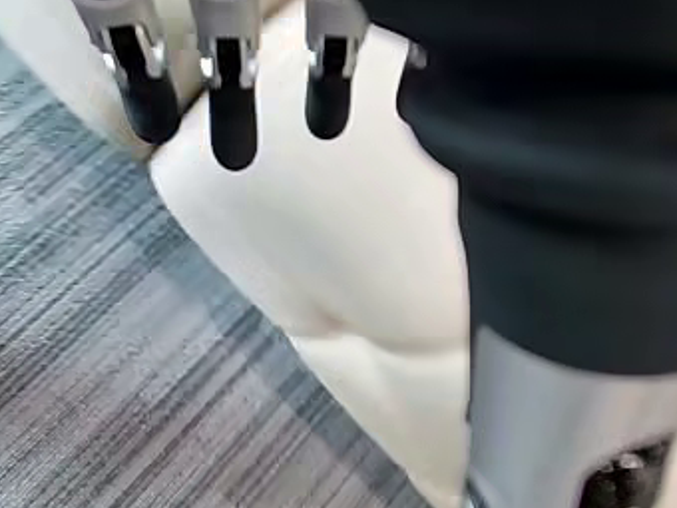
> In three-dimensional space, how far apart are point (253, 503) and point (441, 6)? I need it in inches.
~24.4in
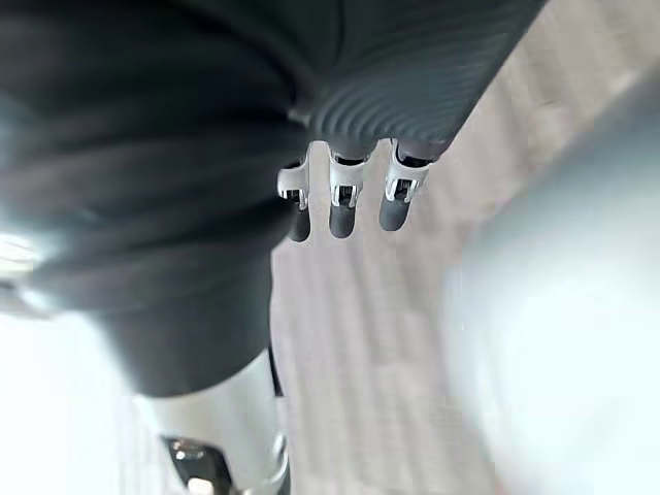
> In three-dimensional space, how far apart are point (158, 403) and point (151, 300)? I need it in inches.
~0.8in
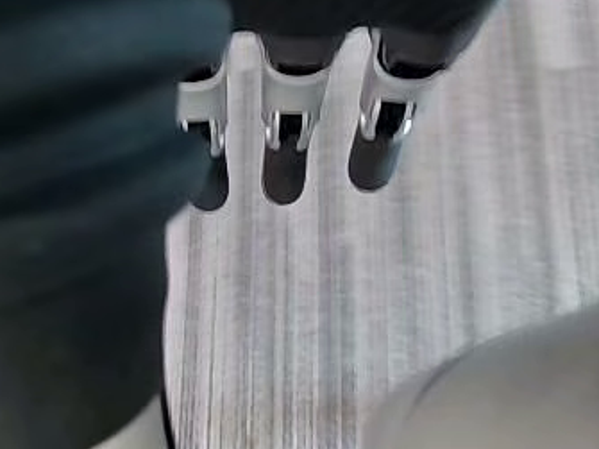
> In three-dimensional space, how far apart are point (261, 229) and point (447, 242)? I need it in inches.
~7.8in
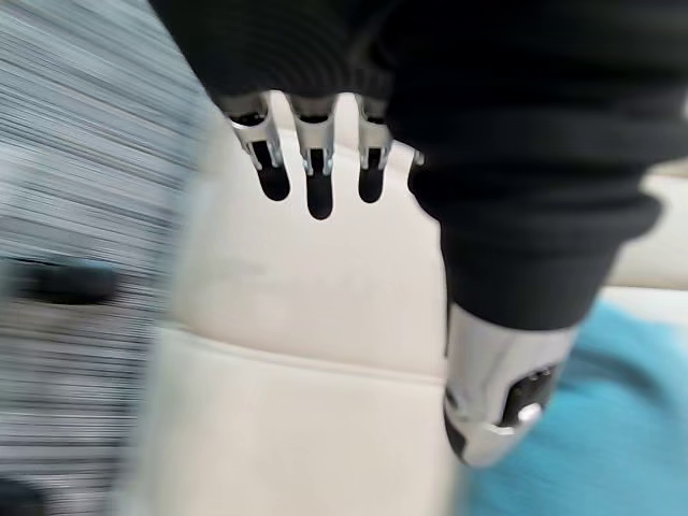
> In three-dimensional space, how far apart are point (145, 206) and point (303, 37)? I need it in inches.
~21.9in
